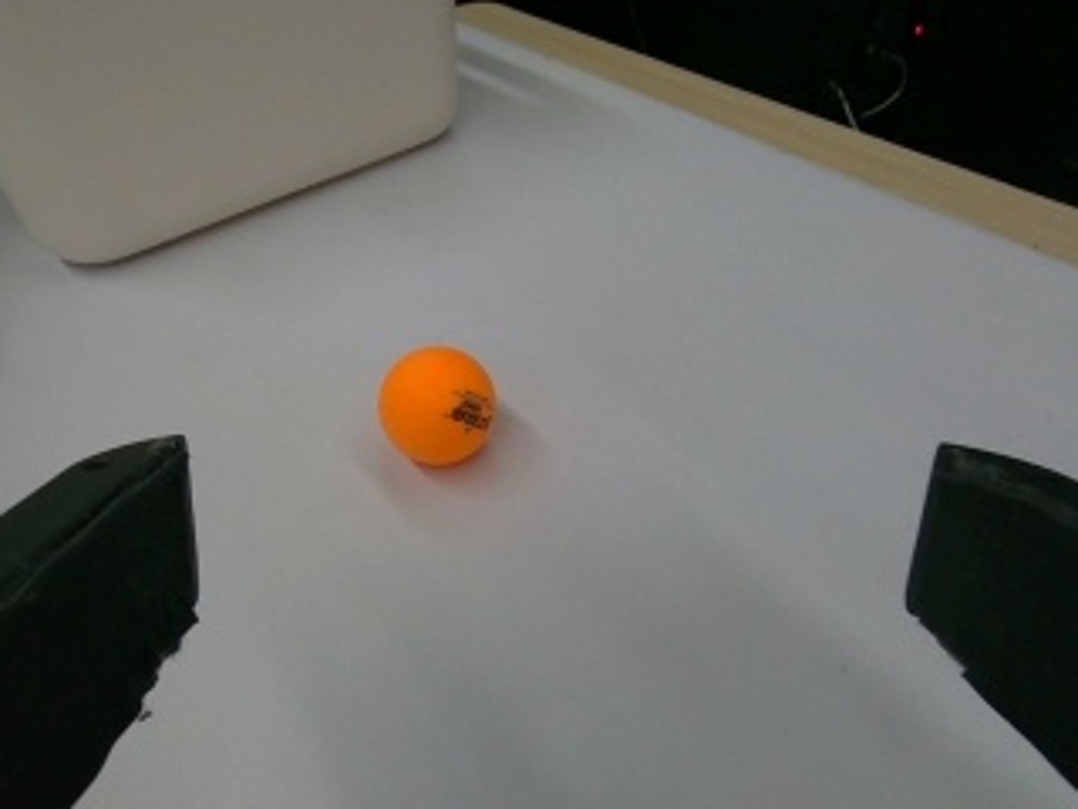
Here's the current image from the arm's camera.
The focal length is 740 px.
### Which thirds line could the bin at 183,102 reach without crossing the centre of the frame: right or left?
left

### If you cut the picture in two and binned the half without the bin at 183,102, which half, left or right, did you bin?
right

